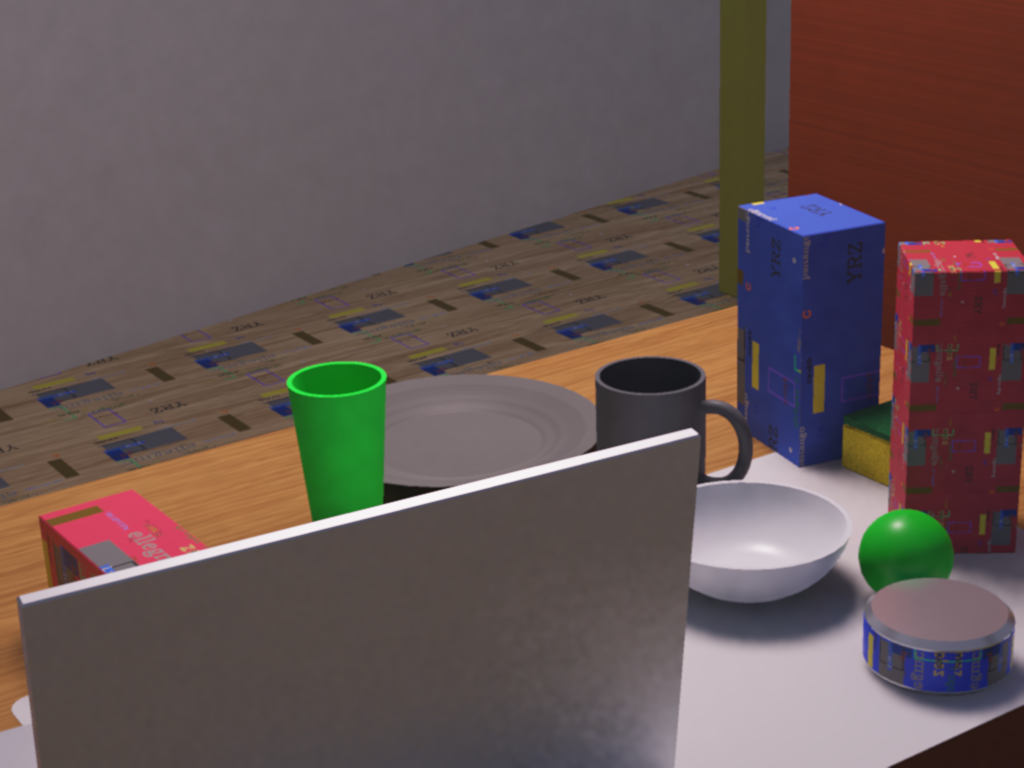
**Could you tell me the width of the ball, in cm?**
~5.5 centimeters

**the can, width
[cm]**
~8.3 centimeters

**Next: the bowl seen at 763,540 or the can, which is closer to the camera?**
the can

